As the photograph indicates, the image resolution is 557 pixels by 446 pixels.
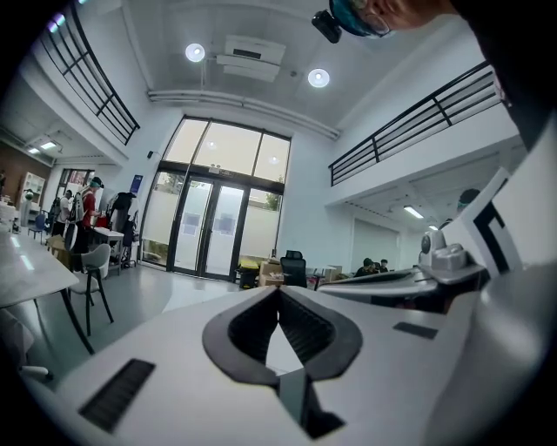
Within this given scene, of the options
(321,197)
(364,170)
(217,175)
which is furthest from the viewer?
(321,197)

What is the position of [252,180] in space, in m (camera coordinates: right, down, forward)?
(-0.625, -1.075, 3.321)

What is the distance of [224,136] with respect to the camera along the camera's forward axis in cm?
328.9

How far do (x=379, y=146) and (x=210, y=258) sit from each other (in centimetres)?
451.9

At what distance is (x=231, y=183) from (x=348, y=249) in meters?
3.896

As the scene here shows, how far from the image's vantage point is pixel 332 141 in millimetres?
3936

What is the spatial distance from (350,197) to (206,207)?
11.387 feet

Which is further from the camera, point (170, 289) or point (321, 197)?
point (321, 197)

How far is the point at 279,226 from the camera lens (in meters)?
3.345

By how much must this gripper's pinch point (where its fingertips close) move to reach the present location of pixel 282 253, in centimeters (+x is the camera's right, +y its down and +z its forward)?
(13.1, 70.9, 302.0)

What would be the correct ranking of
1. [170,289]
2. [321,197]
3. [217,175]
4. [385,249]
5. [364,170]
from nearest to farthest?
[170,289] < [364,170] < [217,175] < [321,197] < [385,249]

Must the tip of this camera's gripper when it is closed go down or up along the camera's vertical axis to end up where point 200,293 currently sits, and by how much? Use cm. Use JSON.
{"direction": "down", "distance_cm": 42.3}

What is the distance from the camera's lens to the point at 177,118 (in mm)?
2664

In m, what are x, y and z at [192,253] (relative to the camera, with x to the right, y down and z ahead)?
(-2.007, 0.751, 2.790)

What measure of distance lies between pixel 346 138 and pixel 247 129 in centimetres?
299.4

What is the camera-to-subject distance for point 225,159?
3236 millimetres

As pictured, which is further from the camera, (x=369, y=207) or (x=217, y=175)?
(x=369, y=207)

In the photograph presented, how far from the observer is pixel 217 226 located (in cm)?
302.7

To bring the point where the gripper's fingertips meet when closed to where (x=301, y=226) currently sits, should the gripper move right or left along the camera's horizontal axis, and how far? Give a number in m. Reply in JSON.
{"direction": "right", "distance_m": 0.634}

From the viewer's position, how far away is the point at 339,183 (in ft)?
10.379

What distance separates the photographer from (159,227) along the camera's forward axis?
2.606 metres

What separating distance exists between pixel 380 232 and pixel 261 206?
460.5cm

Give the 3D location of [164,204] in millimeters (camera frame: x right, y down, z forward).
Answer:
(-2831, -440, 2693)

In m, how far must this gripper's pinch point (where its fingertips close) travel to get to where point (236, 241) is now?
3.182

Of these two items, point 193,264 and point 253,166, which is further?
point 253,166

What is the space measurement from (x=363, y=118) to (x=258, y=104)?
2.901 m

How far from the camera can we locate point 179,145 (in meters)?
2.895
